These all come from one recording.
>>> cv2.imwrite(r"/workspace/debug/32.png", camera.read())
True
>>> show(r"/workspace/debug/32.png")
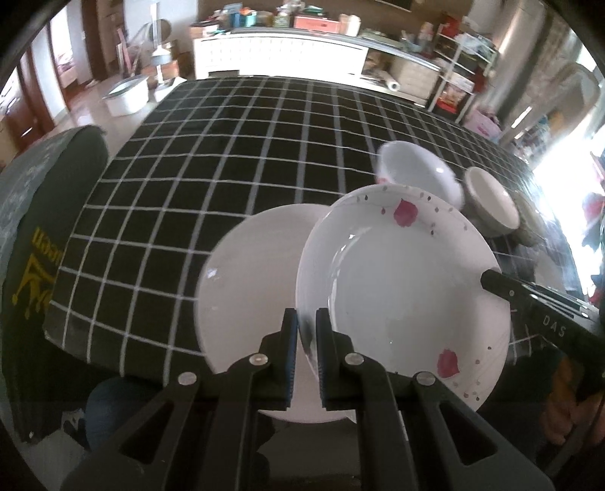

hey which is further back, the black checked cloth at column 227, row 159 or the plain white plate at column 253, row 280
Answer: the black checked cloth
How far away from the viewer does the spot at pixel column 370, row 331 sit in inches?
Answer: 6.3 inches
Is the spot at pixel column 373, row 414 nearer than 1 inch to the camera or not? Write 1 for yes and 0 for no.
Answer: 0
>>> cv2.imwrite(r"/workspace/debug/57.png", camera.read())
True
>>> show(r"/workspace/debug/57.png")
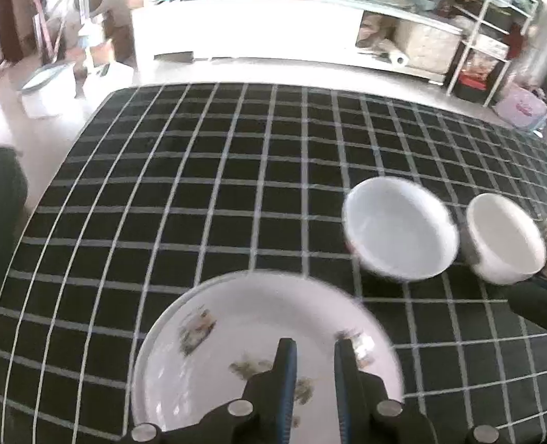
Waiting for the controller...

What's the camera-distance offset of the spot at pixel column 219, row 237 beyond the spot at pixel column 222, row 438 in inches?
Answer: 10.4 inches
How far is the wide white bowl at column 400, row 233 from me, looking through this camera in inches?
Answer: 12.4 inches
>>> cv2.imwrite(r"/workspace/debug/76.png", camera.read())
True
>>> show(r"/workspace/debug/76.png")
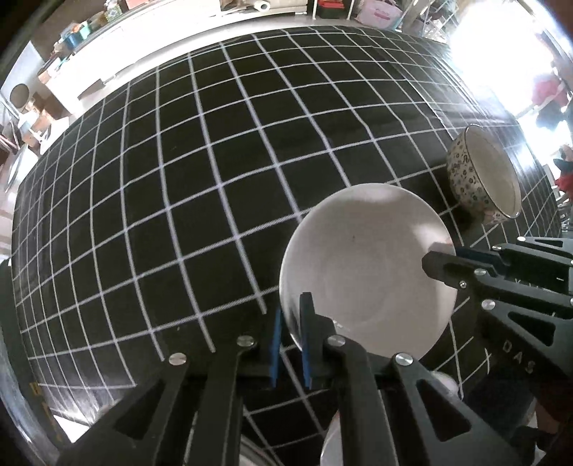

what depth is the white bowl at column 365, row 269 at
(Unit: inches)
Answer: 6.1 inches
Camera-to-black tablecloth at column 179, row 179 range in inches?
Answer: 7.0 inches
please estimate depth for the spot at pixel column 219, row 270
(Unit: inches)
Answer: 6.5 inches
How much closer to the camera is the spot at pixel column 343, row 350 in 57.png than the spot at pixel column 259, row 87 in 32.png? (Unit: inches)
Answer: 11.1 inches
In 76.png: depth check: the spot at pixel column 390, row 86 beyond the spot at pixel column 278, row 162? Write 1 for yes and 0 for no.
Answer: 1
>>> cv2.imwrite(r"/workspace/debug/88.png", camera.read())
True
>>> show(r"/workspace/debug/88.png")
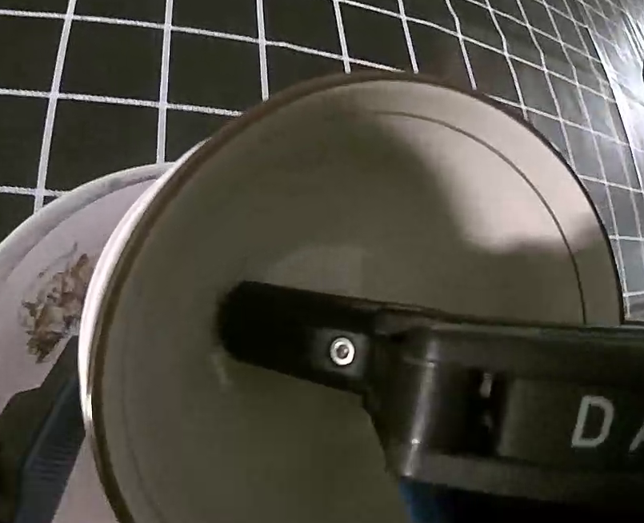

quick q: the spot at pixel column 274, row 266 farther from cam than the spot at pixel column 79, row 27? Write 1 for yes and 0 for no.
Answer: 0
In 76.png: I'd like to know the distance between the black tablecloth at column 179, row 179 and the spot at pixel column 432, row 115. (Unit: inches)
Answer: 12.5 inches
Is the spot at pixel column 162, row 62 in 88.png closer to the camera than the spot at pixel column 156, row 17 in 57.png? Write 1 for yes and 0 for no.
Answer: 1
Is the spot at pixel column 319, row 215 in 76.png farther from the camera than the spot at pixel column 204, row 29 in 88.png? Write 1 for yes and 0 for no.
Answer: 0
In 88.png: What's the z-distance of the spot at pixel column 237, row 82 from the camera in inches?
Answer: 8.1 inches
